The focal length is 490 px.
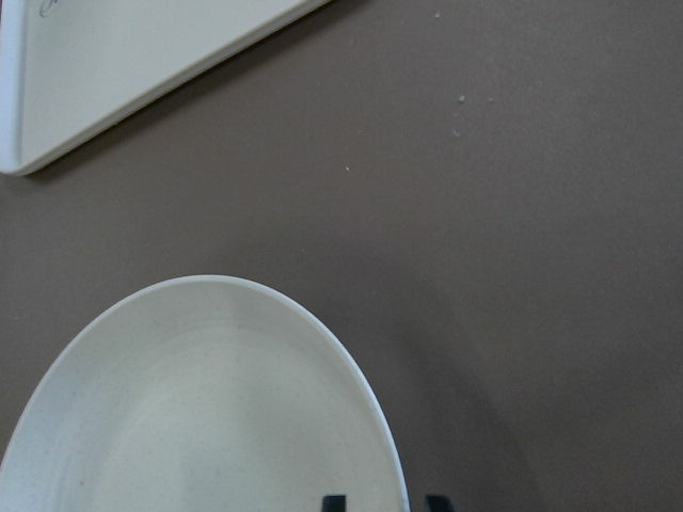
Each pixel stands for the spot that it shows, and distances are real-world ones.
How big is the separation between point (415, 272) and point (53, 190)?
0.256m

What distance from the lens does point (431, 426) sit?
7.32 inches

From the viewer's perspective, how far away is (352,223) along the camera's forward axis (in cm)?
22.8

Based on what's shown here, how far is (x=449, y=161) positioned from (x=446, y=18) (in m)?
0.079

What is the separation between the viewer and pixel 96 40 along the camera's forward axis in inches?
14.19

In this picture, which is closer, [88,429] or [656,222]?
[656,222]

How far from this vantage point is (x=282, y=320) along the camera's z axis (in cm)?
20.7

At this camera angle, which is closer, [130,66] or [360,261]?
[360,261]

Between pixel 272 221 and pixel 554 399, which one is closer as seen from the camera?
pixel 554 399

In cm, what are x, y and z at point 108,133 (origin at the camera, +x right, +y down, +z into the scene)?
(-15.3, -7.9, 32.2)

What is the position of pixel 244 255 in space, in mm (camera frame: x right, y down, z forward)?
(-49, 1, 246)

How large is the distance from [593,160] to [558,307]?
0.061 m

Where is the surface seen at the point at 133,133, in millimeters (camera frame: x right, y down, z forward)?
(-132, -76, 311)

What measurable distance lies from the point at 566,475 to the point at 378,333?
0.083 m

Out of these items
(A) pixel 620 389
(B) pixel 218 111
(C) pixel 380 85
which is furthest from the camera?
(B) pixel 218 111

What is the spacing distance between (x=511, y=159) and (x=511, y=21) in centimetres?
7.1

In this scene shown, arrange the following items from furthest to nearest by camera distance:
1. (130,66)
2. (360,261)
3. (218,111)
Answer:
(130,66), (218,111), (360,261)

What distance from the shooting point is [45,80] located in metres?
0.371

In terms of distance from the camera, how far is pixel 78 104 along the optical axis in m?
0.343

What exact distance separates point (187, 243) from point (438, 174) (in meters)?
0.137

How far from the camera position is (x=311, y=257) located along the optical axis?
231mm

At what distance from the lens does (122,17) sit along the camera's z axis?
356 mm

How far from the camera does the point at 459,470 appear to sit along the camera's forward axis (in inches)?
6.99
